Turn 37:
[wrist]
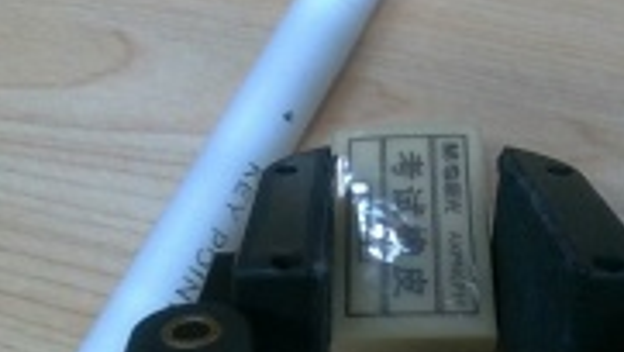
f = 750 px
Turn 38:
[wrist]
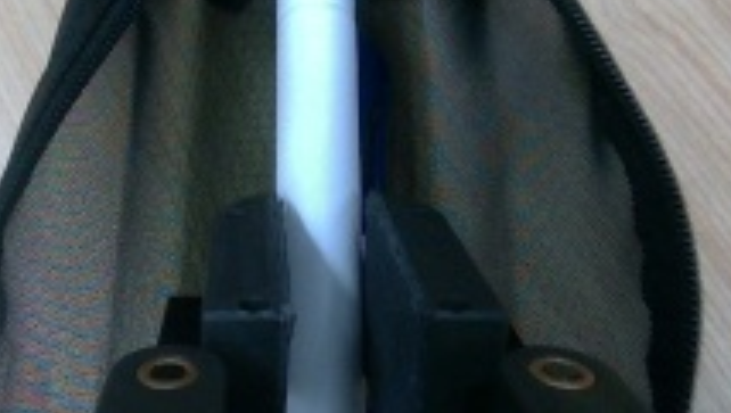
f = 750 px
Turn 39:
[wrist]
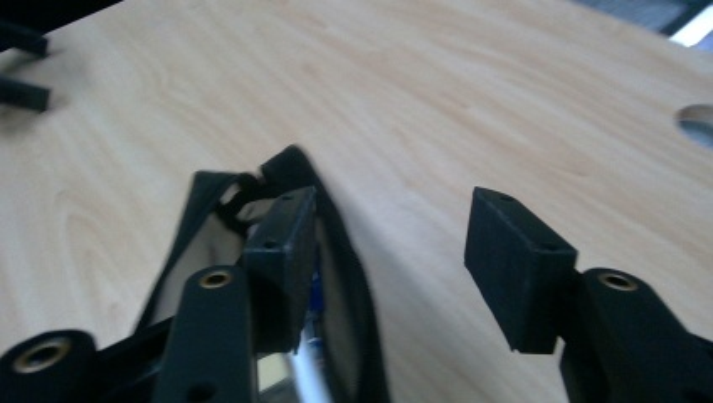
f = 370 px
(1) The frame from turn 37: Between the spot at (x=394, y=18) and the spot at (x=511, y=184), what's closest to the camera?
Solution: The spot at (x=511, y=184)
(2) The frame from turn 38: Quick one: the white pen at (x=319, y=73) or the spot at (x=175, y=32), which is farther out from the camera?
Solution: The spot at (x=175, y=32)
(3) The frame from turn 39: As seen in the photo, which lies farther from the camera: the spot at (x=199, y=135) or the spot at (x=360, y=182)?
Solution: The spot at (x=199, y=135)
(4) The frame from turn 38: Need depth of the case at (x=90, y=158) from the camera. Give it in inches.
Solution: 6.6in
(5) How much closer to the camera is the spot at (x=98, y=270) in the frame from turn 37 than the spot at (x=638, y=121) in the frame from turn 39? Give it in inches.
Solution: 5.9in
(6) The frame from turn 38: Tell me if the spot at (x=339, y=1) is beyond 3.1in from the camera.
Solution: Yes
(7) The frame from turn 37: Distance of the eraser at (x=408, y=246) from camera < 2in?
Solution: No
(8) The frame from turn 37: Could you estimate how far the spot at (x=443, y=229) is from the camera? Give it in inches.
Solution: 3.6in
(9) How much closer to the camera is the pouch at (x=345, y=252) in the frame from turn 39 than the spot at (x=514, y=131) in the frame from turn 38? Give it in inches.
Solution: 1.4in
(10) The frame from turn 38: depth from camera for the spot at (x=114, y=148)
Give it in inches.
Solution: 6.7in
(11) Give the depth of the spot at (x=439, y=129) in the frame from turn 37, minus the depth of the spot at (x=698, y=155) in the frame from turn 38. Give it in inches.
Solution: -3.5in
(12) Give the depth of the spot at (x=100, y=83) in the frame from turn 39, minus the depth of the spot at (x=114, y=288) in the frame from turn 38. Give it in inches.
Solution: 7.4in
